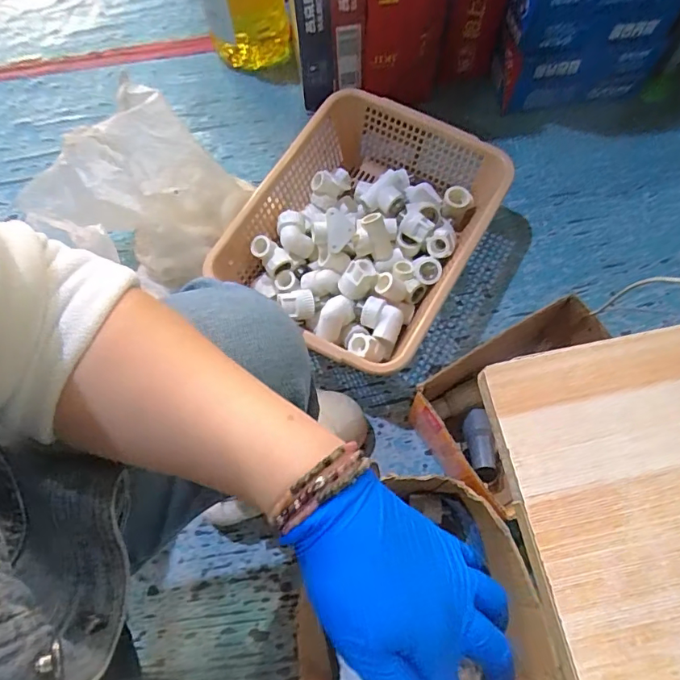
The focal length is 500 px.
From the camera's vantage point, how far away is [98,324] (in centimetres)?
26.8

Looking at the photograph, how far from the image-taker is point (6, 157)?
1.03m

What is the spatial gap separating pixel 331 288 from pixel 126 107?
0.42 metres

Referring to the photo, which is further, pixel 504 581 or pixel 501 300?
pixel 501 300

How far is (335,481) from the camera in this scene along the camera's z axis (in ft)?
0.77

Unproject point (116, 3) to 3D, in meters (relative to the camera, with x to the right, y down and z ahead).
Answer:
(-0.501, -0.754, 1.154)

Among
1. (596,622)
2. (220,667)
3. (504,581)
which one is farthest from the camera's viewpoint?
(220,667)

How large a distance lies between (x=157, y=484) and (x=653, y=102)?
1164 mm

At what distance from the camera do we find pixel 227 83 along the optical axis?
3.414ft

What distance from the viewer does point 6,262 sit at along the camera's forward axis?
0.824ft

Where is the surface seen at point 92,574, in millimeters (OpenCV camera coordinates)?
(-146, 139, 297)

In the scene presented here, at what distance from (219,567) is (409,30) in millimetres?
919

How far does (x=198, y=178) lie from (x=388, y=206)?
0.997 ft

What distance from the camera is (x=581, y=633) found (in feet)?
0.82

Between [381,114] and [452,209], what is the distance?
0.20m

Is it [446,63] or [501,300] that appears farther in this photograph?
[446,63]

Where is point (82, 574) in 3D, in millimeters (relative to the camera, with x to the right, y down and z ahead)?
(-152, 139, 298)

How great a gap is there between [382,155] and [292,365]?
26.76 inches

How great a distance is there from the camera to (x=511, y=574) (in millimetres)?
548

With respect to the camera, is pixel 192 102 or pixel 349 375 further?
pixel 192 102

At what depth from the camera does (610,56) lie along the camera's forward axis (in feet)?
3.06

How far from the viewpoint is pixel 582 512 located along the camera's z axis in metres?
0.27

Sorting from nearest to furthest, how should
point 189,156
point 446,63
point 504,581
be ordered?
point 504,581 < point 189,156 < point 446,63
